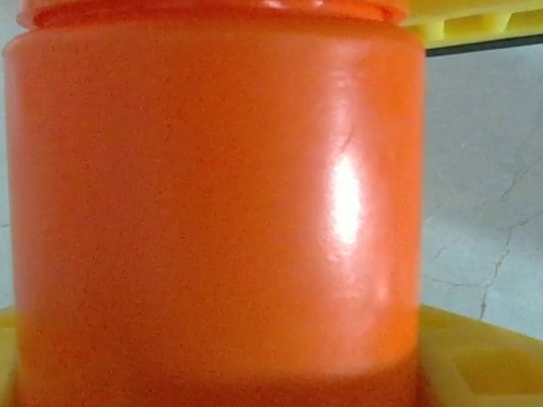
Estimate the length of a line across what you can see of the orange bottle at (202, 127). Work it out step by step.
Real size ≈ 5.3 cm
Opposite edges: (8, 127), (421, 127)
Size in pixels = 421 - 8 = 413 px
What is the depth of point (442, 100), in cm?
30.6
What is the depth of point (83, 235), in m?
0.060
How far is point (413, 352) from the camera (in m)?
0.069
